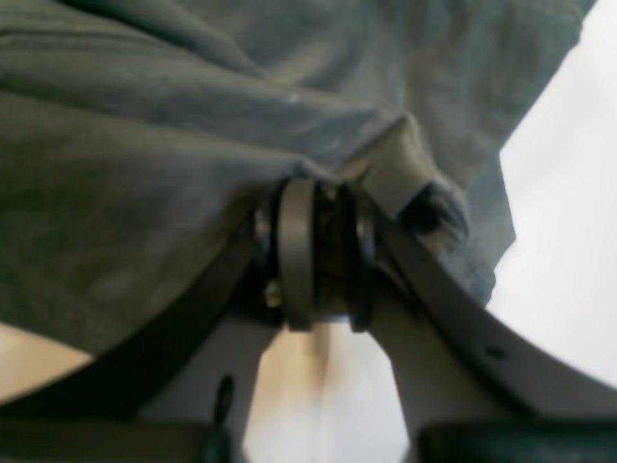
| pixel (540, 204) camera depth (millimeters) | 145 |
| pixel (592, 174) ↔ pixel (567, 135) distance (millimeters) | 21 |
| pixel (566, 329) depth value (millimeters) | 156 |
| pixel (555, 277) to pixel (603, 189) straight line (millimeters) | 44 |
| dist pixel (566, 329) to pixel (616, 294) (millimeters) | 31 |
